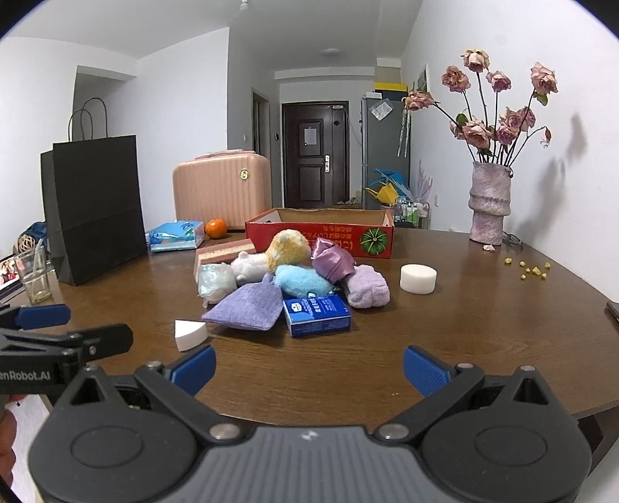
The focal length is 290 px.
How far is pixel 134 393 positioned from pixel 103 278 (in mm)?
623

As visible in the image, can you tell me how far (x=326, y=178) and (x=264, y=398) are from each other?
16.558 ft

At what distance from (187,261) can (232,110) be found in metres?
2.918

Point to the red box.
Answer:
(321, 232)

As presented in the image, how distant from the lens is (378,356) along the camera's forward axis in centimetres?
30.1

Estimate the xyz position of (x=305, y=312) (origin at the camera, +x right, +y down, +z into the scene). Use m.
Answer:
(-0.007, 0.039, 0.341)

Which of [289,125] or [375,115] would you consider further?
[289,125]

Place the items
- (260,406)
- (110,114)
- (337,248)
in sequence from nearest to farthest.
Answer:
(260,406), (337,248), (110,114)

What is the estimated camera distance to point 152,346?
31.4cm

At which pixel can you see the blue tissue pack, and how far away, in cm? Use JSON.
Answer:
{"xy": [316, 314], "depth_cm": 33.9}

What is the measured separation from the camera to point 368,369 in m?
0.280

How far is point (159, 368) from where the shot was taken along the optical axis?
8.9 cm

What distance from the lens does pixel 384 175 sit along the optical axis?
2724mm

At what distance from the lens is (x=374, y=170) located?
2.988m

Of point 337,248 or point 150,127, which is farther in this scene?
point 150,127

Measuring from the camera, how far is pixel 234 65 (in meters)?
2.581

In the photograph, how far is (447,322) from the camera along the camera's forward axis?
0.358m

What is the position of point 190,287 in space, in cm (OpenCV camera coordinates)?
(-21.3, 1.3, 48.1)

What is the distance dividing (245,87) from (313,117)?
5.949 ft
